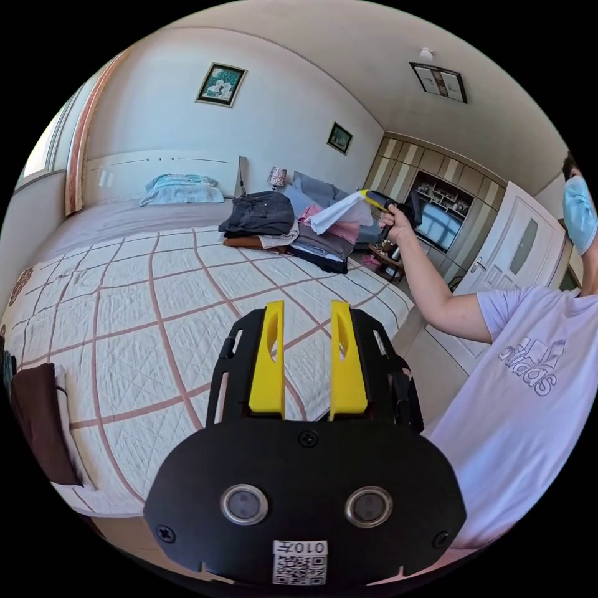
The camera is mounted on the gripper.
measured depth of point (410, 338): 70.0 in.
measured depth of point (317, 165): 96.4 in.
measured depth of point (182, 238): 27.6 in.
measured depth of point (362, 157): 113.6 in.
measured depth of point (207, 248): 26.9 in.
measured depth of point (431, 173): 95.4 in.
